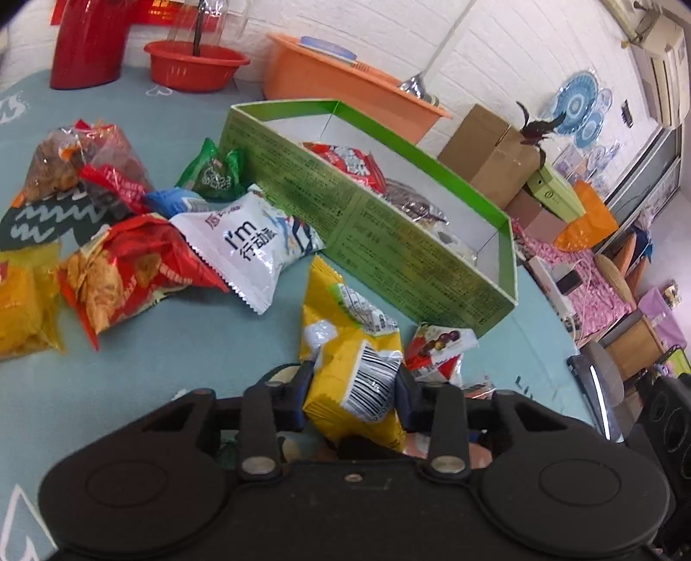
the spot at (x=169, y=214) z-depth = 17.3 cm
sensor-to-spot at (x=257, y=271) distance = 17.8 cm
farther of the spot at (x=449, y=161) and the spot at (x=213, y=270) = The spot at (x=449, y=161)
the spot at (x=423, y=147) depth from viewpoint = 83.9 cm
sensor-to-spot at (x=201, y=304) distance = 17.7 cm
the spot at (x=169, y=214) distance from the spot at (x=156, y=101) = 30.0 cm
Distance (the spot at (x=449, y=161), the spot at (x=423, y=147)) = 8.7 cm
